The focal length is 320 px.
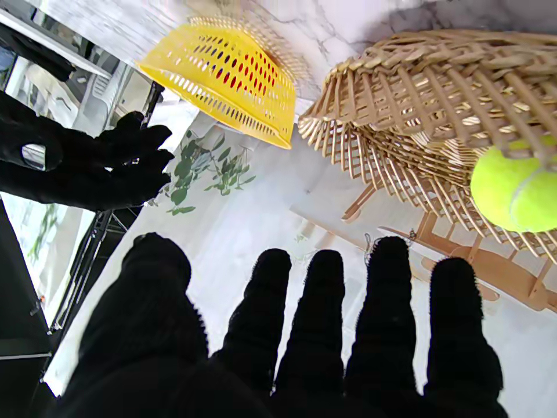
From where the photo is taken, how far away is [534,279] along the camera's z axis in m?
0.54

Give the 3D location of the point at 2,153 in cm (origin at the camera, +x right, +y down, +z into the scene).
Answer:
(-15.5, -3.1, 18.9)

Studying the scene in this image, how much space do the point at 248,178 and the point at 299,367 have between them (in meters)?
0.84

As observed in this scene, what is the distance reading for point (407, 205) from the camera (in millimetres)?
681

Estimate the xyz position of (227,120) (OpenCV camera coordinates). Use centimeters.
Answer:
(-7.2, -12.6, 46.7)

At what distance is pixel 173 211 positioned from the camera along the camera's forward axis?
1.04 metres

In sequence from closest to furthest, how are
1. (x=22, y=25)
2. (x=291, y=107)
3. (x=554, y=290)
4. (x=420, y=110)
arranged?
(x=420, y=110) → (x=291, y=107) → (x=554, y=290) → (x=22, y=25)

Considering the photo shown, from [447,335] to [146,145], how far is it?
10.62 inches

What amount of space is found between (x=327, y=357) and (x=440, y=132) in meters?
0.10

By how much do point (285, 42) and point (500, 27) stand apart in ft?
0.61

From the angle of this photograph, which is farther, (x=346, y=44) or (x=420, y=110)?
(x=346, y=44)

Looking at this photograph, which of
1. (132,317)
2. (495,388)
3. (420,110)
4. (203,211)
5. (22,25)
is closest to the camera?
(132,317)

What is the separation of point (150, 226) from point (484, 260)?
0.95 m

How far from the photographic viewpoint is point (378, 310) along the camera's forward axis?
0.11m

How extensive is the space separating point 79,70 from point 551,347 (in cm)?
216.4

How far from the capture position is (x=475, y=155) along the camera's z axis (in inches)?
11.01

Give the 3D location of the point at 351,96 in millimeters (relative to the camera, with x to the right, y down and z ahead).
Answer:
(43, -65, 183)

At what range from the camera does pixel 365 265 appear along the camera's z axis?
0.68m

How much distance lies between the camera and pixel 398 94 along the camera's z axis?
0.526ft

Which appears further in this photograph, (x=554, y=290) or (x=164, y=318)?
(x=554, y=290)

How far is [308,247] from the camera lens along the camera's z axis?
2.487ft

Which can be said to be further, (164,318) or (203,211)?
(203,211)

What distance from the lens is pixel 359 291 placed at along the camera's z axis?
0.66 m
